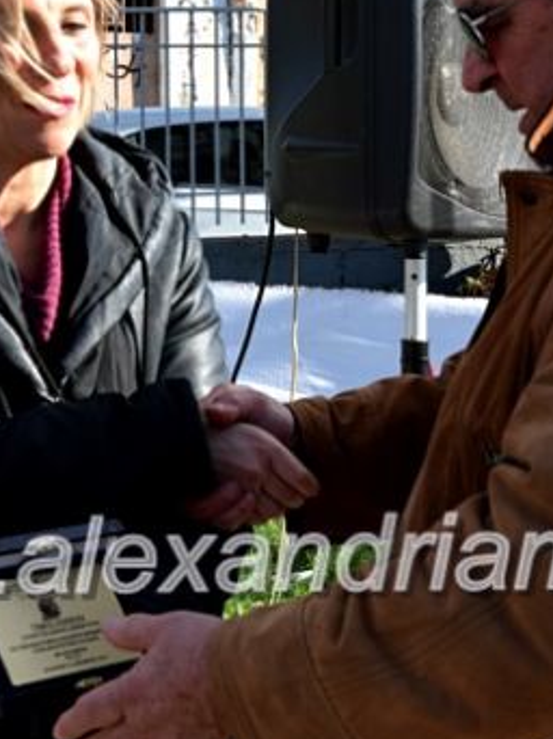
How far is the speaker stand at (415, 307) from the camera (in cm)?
493.4
